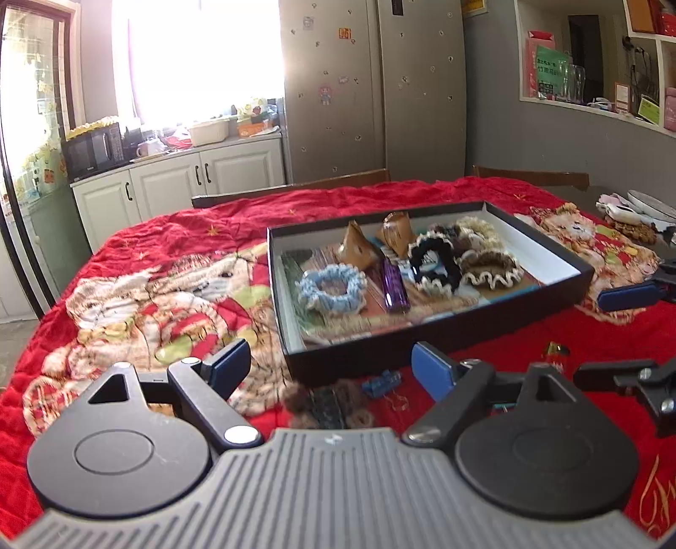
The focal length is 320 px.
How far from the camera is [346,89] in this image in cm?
122.9

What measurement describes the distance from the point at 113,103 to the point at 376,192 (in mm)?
2088

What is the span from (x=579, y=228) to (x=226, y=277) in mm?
561

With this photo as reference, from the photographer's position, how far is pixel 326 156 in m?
1.361

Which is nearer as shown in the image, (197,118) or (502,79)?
(502,79)

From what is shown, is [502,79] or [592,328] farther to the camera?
[502,79]

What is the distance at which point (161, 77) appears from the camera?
1.623 metres

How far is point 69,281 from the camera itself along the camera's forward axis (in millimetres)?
1485

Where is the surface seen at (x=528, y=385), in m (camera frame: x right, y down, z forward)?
(0.057, 0.035, 0.076)

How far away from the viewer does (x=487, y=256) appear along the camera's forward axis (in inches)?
13.08

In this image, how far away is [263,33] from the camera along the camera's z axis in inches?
64.11

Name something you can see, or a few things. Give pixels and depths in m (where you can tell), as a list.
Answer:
- black box (394, 346): 0.214 m
- ribbed blue scrunchie (331, 287): 0.301 m
- glossy purple tube (395, 284): 0.297 m
- frilled brown scrunchie (490, 265)
- black scrunchie (435, 264)
- red quilt (177, 219): 0.524 m

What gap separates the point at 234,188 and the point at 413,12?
133.9 centimetres

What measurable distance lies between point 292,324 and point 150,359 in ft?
0.454

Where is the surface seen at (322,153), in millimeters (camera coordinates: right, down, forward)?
(-58, -517, 1349)

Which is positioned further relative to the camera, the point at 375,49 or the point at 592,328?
the point at 375,49

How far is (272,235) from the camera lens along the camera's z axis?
378mm

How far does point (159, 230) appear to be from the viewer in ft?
1.608
